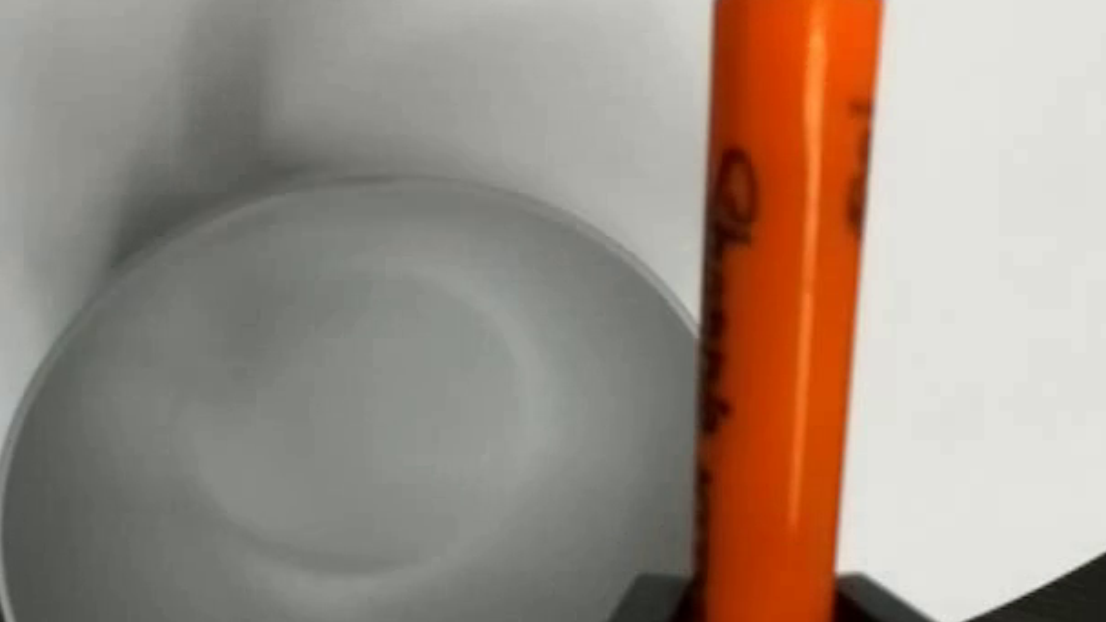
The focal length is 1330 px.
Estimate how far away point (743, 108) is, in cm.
14.0
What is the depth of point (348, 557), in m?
0.383
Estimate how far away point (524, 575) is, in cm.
38.2
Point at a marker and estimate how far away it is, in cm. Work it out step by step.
Pixel: (784, 335)
Endpoints: (701, 456), (842, 465)
Size in pixels = sqrt((842 - 701)**2 + (465 - 456)**2) = 141 px
Real size ~ 1.6 cm
Distance from the camera = focal length * real size / size in pixels = 1330 * 1.6 / 141 = 15.1 cm
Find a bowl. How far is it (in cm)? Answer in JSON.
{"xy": [346, 446], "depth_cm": 36.6}
